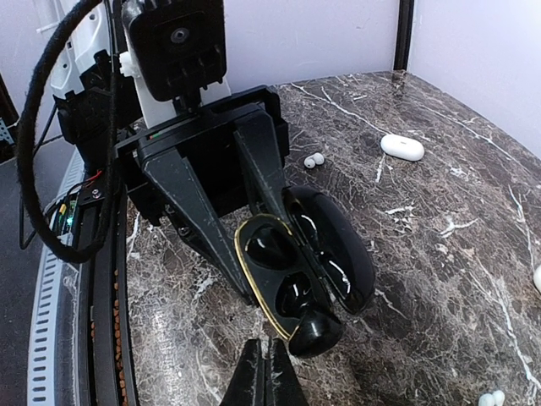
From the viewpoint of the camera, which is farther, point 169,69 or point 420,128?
point 420,128

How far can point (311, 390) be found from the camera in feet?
0.628

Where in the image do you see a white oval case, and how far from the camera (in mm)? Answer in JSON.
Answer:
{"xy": [401, 146], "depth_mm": 379}

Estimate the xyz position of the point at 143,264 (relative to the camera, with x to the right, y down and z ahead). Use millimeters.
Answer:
(-129, 65, 291)

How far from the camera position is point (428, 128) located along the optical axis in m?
0.448

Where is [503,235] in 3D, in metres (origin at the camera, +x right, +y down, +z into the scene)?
(0.299, 0.039, 0.272)

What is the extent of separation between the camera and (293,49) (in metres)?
0.619

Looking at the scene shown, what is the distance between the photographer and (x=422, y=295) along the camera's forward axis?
0.238 m

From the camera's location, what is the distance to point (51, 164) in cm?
46.2

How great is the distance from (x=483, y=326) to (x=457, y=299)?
1.56 inches

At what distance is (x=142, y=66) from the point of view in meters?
0.094

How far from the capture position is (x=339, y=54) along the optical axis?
66.0 cm

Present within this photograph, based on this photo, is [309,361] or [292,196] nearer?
[292,196]

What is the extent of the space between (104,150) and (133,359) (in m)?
0.303

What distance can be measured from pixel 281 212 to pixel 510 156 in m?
0.518

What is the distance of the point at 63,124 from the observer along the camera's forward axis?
324mm

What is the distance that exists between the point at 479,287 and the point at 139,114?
0.373 metres

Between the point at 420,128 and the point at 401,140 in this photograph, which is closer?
the point at 401,140
